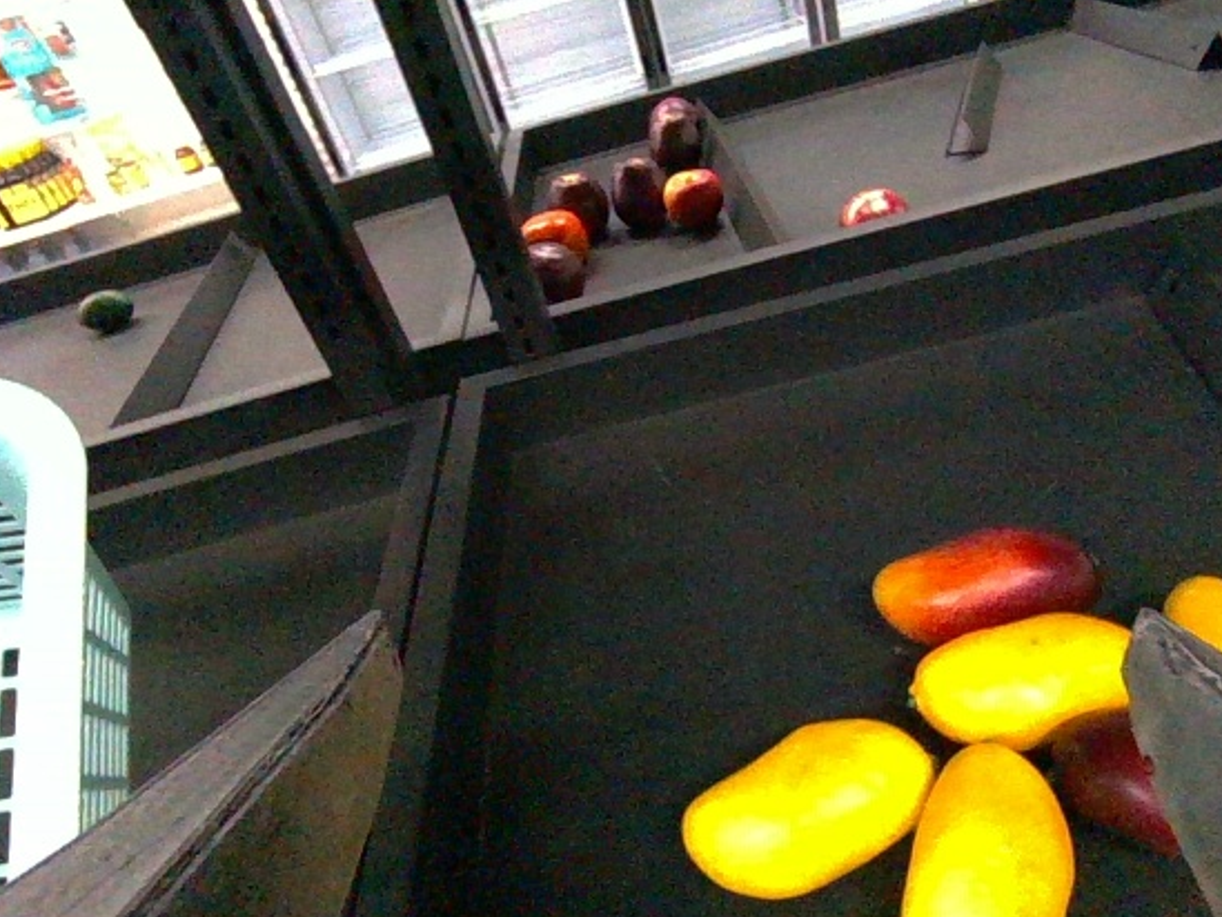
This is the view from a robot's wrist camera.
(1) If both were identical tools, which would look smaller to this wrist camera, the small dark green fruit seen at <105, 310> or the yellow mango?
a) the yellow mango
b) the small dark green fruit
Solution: b) the small dark green fruit
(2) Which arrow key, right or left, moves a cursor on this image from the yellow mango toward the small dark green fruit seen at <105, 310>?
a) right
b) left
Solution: b) left
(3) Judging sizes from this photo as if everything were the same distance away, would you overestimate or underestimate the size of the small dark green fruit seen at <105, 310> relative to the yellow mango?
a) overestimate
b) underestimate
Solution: b) underestimate
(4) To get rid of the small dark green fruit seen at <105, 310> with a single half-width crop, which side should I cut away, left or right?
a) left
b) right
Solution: a) left
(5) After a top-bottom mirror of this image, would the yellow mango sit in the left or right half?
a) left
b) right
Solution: b) right
